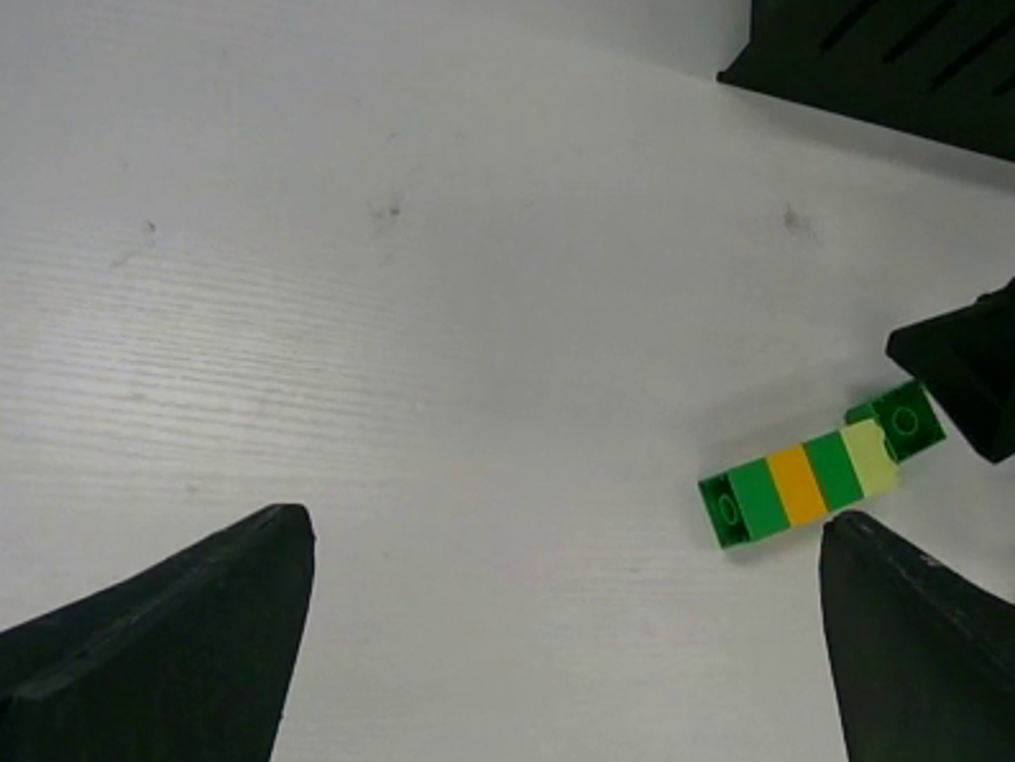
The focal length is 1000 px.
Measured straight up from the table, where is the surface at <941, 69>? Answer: 5.4 centimeters
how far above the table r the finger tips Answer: 25.5 centimeters
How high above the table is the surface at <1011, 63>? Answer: 7.4 centimeters
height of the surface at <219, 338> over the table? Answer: 0.0 centimeters
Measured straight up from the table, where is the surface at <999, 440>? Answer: 9.3 centimeters
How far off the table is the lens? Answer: 39.9 centimeters
